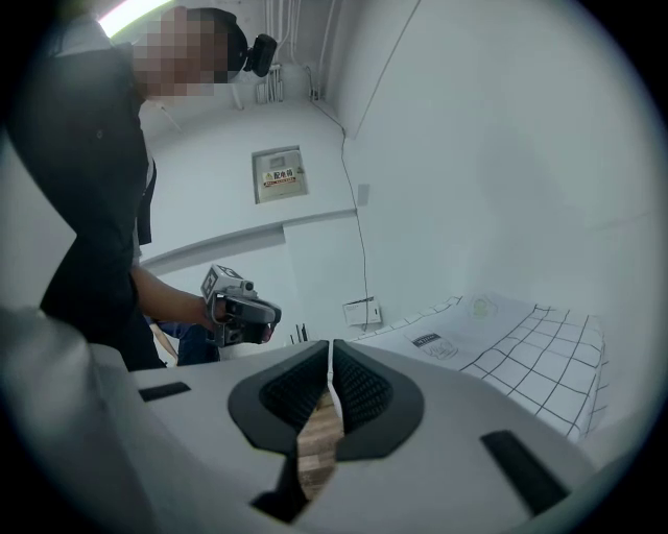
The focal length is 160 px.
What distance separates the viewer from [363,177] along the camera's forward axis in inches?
49.64

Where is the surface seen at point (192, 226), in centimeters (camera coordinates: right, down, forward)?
(-131.4, -36.1, 115.1)

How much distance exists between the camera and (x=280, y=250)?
1.432 meters

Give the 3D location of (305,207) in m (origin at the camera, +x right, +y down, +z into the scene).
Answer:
(-0.256, -0.519, 1.333)

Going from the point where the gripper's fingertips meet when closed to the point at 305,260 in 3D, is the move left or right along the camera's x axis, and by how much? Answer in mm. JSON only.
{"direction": "left", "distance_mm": 251}

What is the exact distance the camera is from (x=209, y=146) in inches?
46.24

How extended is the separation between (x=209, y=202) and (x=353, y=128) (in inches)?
59.83

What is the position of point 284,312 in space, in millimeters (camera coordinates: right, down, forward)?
(-472, 443, 1426)

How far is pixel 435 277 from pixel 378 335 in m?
0.503

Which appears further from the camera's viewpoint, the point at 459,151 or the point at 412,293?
the point at 412,293

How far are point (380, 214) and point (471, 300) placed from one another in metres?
0.891

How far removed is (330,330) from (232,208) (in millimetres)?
1436

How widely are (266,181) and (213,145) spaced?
2.708ft

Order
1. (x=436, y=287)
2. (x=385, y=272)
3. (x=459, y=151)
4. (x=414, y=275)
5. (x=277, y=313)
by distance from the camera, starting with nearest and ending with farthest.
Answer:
(x=277, y=313), (x=459, y=151), (x=436, y=287), (x=414, y=275), (x=385, y=272)

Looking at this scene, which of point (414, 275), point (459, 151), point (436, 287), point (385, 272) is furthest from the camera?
point (385, 272)

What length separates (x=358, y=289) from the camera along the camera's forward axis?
1.451 m

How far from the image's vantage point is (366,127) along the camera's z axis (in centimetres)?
103.3

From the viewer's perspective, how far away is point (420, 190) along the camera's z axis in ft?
2.512

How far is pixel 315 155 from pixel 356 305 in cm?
149.1

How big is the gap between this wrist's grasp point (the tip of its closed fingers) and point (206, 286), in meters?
0.309

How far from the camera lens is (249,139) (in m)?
1.254

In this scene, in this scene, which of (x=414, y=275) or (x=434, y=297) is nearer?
(x=434, y=297)

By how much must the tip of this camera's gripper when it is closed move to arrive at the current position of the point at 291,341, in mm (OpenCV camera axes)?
(-408, 688, 1318)

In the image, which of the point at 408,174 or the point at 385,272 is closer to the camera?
the point at 408,174

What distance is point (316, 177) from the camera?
1.359m

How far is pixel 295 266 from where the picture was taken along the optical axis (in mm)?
1375

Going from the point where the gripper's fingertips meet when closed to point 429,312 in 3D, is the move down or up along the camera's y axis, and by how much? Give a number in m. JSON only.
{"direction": "down", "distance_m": 0.147}
